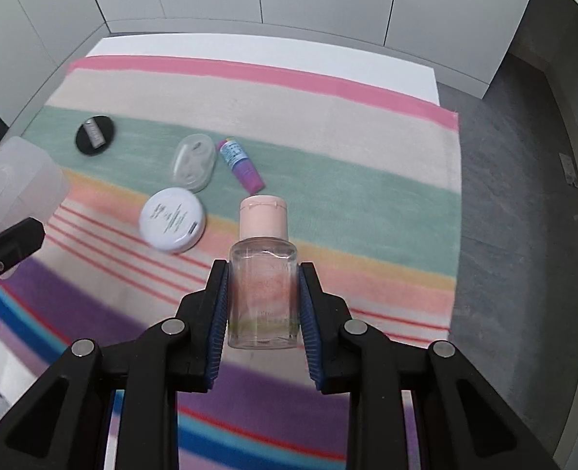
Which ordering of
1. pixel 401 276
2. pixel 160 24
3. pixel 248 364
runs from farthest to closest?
pixel 160 24, pixel 401 276, pixel 248 364

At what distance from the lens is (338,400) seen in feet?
0.655

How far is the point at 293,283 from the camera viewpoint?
111 millimetres

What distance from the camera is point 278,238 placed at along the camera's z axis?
0.375 ft

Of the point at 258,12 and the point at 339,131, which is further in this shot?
the point at 258,12

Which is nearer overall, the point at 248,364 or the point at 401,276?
the point at 248,364

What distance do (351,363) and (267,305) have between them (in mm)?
43

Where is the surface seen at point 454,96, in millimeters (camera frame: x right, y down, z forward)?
(639, -487, 910)

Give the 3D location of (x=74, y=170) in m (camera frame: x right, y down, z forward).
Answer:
(-0.239, -0.065, 0.266)

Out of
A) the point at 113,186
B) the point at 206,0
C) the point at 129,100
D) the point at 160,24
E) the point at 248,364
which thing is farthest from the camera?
the point at 160,24

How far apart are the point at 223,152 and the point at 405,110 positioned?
0.202m

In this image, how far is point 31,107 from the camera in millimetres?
866

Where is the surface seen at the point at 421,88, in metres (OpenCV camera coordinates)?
(0.167, -0.171, 0.306)

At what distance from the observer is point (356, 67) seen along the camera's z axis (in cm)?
31.6

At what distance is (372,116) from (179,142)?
0.668ft

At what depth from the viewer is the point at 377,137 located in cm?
27.9

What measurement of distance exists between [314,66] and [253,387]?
339 millimetres

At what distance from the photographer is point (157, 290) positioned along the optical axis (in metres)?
0.227

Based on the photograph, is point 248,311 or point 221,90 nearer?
point 248,311

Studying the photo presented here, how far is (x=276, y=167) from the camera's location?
0.876 feet

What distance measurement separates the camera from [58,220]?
0.245 meters

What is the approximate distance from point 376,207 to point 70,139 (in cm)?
35.7

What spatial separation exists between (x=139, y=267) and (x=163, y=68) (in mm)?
263
